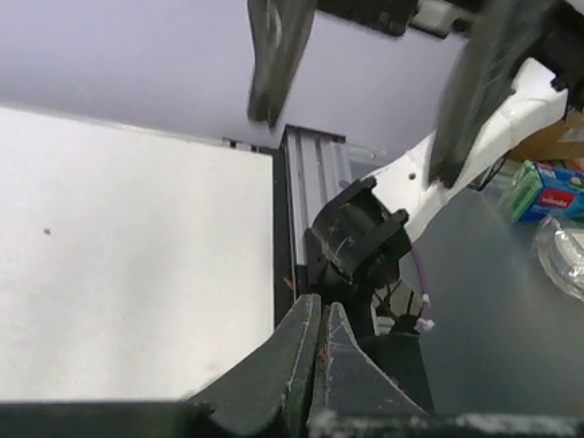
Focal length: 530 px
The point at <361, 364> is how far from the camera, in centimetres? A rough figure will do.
9 cm.

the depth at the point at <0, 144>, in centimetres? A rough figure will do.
63 cm.

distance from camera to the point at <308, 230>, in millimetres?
652 mm.

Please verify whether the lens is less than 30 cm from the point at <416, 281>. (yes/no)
No.

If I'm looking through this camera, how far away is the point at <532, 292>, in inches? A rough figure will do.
27 in.

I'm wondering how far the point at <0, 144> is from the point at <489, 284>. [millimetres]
611 mm.

